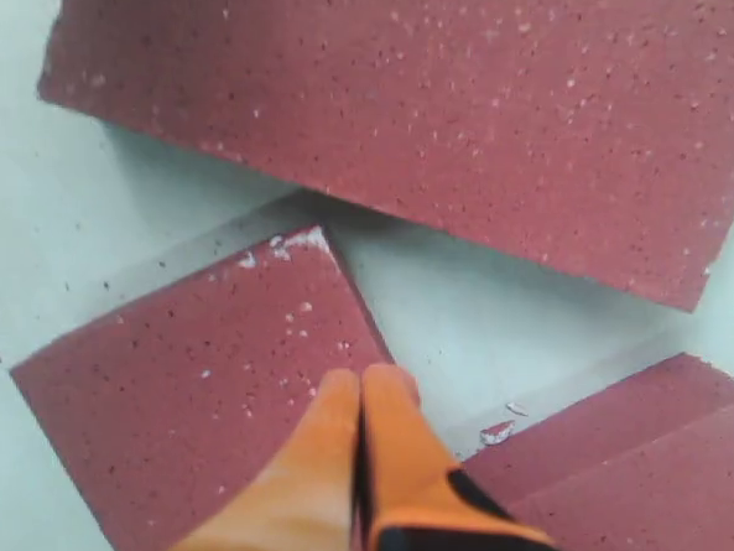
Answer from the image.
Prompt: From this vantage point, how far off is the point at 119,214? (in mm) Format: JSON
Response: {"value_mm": 251}

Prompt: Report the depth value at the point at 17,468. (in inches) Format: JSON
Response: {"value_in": 10.6}

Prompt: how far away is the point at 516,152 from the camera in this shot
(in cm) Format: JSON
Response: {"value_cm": 20.5}

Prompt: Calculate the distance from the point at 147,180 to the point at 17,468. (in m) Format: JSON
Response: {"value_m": 0.139}

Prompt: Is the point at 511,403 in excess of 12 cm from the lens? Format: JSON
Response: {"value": true}

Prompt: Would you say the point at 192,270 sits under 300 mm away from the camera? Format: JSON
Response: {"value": true}

